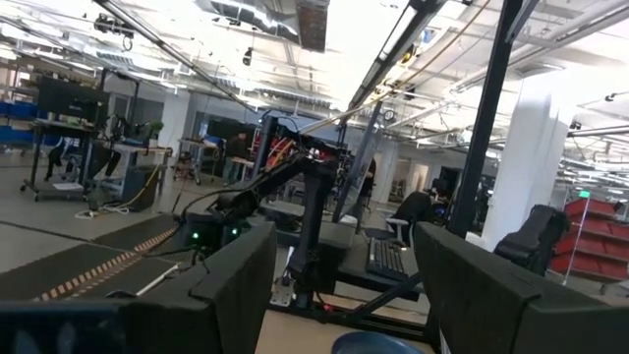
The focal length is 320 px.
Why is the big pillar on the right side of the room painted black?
It isn't black; it's white.
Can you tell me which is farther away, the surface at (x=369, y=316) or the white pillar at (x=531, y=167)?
the white pillar at (x=531, y=167)
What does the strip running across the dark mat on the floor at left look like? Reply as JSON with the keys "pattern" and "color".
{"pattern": "row of repeated short marks", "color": "tan"}
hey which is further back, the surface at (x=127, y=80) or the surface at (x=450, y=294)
the surface at (x=127, y=80)
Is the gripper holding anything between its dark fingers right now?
No, it looks empty.
